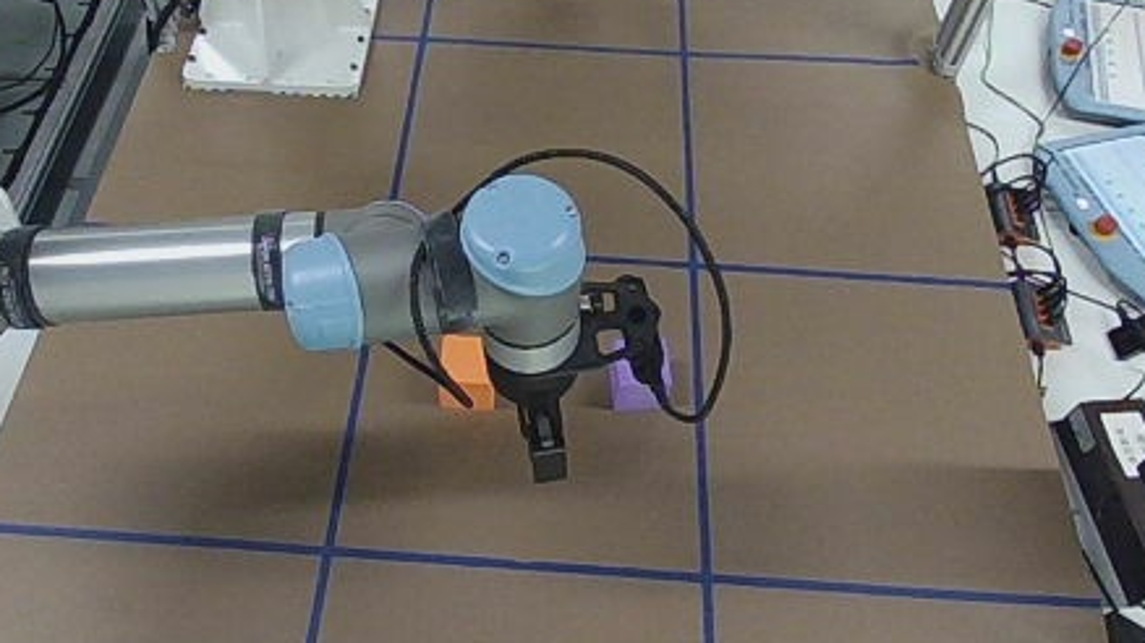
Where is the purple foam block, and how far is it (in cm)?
(633, 398), 110.0 cm
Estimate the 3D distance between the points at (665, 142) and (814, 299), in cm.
31.2
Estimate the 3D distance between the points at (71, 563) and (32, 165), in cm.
154.1
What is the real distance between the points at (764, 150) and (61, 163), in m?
1.802
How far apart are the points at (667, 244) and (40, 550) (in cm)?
80.8
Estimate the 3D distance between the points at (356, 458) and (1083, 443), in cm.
86.2
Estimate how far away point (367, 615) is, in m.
0.980
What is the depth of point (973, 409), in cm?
111.4
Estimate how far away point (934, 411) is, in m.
1.115
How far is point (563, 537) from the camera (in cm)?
102.9
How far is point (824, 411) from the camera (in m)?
1.114
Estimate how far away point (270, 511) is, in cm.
104.2
